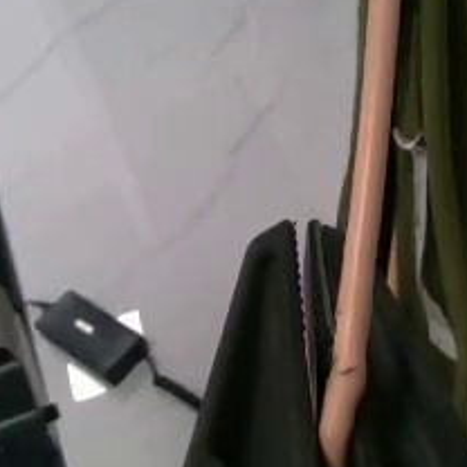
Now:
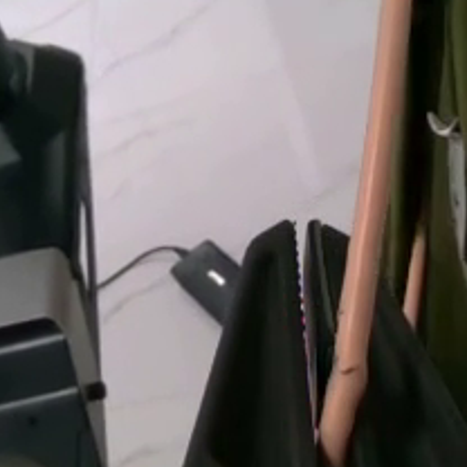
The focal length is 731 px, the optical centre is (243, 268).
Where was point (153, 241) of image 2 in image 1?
hidden
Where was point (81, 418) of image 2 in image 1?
[45, 438]
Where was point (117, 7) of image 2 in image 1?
out of view
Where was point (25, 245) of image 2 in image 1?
out of view
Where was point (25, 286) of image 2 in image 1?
out of view
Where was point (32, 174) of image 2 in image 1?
out of view
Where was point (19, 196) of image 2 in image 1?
out of view
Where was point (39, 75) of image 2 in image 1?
out of view
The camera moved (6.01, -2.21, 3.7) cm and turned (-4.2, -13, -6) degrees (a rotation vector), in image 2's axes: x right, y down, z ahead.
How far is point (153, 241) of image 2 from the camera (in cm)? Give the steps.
Same point in image 1: hidden, so can't triangulate
Estimated depth ~ 147.0 cm
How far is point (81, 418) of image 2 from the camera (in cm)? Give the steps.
Same point in image 1: (45, 438)
Lens distortion: small
With the camera's turn undone = (45, 438) rotated by (4.2, 13, 6) degrees = (204, 365)
Shift in x = 204 - 81 = 123 px
Pixels from centre = 204 - 243 = -39 px
Depth = (focal length * move right - pixels from centre * move ahead) / shift = (731 * 6.01 - (-39) * 3.7) / 123 = (4393.31 - (-144.3)) / 123 = 4537.61 / 123 = 36.9 cm
